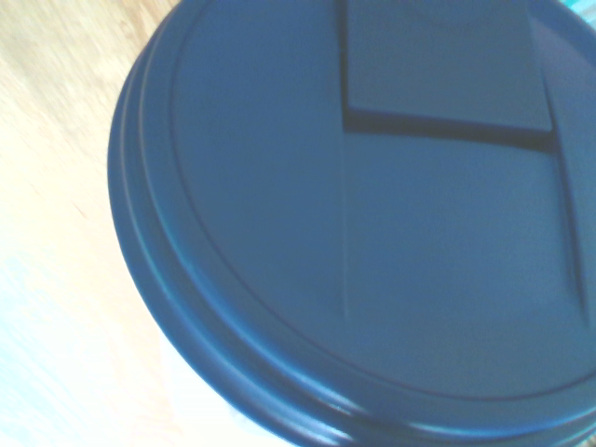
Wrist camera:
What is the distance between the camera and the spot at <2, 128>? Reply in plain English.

In camera coordinates, the spot at <2, 128> has a depth of 307 millimetres.

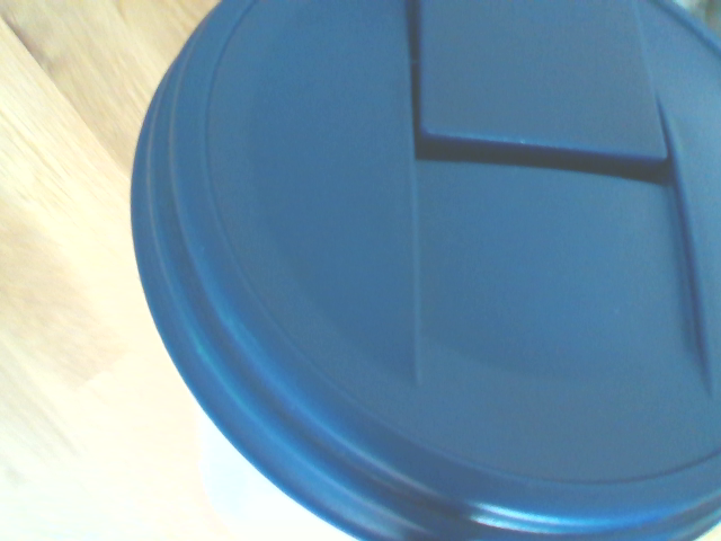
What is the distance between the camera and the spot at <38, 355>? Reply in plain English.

In camera coordinates, the spot at <38, 355> has a depth of 385 millimetres.

